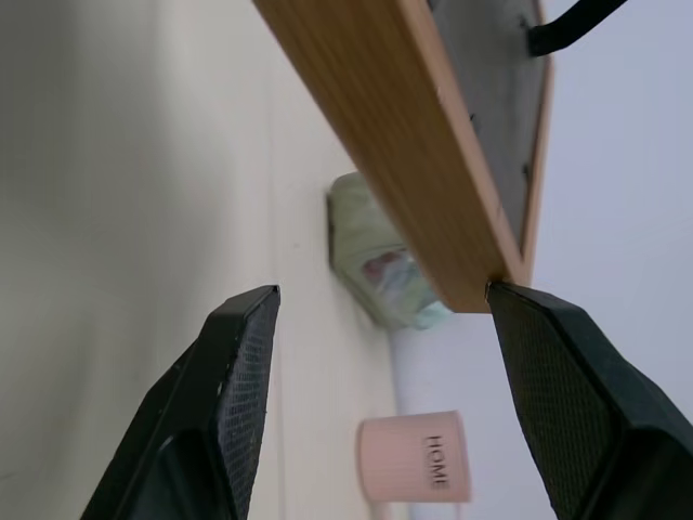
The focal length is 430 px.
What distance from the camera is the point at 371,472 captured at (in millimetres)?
393

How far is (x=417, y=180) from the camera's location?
0.090 meters

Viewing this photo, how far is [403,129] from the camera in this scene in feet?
0.269

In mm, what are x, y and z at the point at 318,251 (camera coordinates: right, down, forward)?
(-20, -7, 393)

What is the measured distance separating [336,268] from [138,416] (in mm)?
347

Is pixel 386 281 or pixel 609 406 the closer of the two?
pixel 609 406

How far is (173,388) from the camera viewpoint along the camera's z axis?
0.064 metres

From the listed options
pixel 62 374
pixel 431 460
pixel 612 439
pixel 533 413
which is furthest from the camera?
pixel 431 460

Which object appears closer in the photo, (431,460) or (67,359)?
(67,359)

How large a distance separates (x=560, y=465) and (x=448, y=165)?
0.187 feet

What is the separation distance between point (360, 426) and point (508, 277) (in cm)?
37.0

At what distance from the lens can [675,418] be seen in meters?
0.057

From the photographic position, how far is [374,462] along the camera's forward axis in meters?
0.396

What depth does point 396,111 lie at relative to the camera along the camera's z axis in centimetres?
7.9

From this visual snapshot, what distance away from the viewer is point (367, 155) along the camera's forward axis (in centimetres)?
8.8

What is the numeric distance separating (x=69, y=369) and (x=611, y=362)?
13.8 centimetres

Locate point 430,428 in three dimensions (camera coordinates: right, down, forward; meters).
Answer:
(0.081, 0.153, 0.385)

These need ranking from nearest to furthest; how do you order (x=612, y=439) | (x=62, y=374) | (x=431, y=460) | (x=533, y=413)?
(x=612, y=439) → (x=533, y=413) → (x=62, y=374) → (x=431, y=460)

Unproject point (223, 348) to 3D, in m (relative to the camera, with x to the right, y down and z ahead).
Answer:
(-0.019, 0.014, 0.069)

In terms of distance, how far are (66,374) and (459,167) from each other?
0.124m

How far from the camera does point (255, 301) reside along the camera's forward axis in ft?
0.282

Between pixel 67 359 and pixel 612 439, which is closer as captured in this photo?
pixel 612 439

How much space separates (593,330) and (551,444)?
0.021 meters
